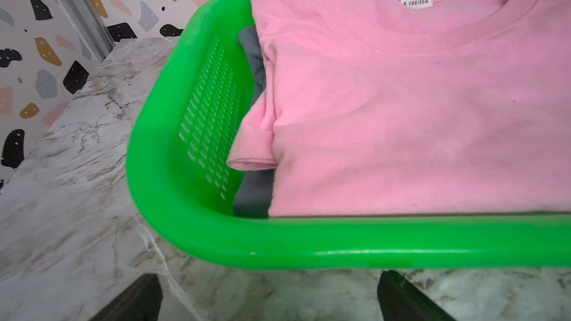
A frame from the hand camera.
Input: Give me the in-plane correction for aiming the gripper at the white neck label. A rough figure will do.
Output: Just 135 millimetres to the right and 114 millimetres up.
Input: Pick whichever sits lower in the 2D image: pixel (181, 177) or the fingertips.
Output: The fingertips are lower in the 2D image.
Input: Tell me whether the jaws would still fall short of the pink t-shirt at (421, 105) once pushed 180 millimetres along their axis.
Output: no
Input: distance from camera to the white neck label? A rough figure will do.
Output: I'd estimate 207 millimetres.
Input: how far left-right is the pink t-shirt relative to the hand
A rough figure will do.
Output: Looks like 97 millimetres to the right.
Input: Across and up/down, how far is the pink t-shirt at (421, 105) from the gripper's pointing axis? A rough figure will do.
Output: To line the gripper up with the pink t-shirt at (421, 105) in its own frame, it should move 97 millimetres to the right and 50 millimetres up.
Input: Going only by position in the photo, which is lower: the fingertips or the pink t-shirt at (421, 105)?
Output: The fingertips are lower in the photo.
